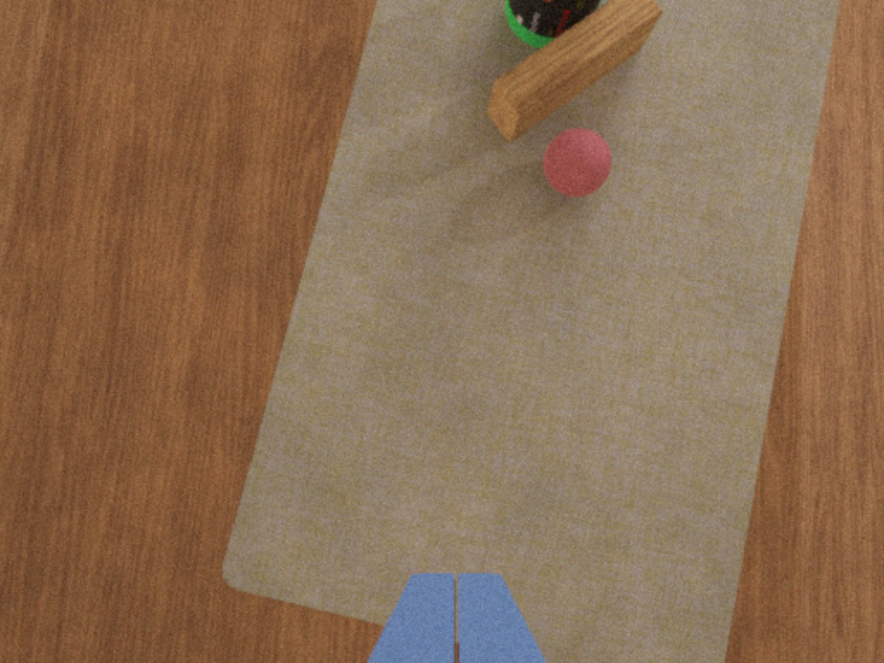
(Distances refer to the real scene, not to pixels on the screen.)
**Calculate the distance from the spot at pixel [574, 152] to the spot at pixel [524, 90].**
4.8 centimetres

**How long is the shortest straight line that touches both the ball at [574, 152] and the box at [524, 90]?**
2.0 centimetres

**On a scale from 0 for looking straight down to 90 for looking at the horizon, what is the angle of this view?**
8°

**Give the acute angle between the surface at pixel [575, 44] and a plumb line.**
90°

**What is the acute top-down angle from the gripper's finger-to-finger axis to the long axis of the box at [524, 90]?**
37°

